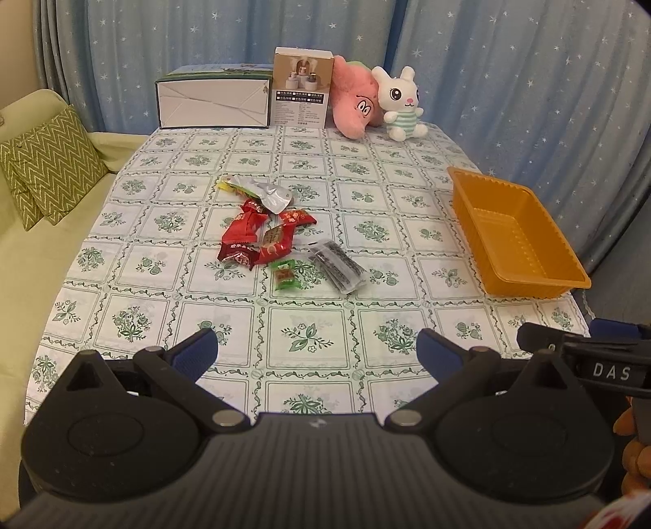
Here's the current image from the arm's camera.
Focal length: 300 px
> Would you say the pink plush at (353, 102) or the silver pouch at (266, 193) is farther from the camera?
the pink plush
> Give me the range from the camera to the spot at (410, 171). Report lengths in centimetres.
60.8 cm
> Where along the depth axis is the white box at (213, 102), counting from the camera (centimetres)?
61.6 cm
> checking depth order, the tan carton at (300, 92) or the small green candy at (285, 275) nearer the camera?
the small green candy
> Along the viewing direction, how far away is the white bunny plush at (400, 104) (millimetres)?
646 mm
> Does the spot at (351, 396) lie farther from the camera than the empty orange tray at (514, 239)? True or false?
false
